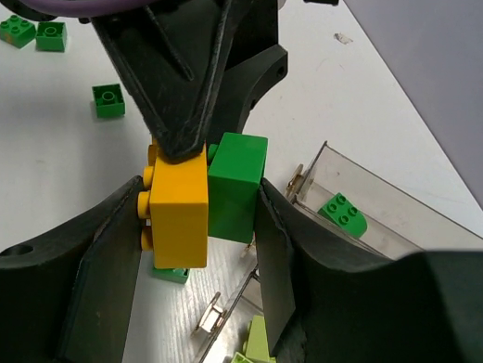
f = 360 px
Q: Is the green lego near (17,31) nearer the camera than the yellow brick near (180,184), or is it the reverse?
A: The nearer one is the yellow brick.
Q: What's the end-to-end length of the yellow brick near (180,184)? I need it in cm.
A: Approximately 3.8cm.
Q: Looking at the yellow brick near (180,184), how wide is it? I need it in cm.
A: Around 1.8cm, I'd say.
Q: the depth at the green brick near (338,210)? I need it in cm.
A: Around 37.3cm.
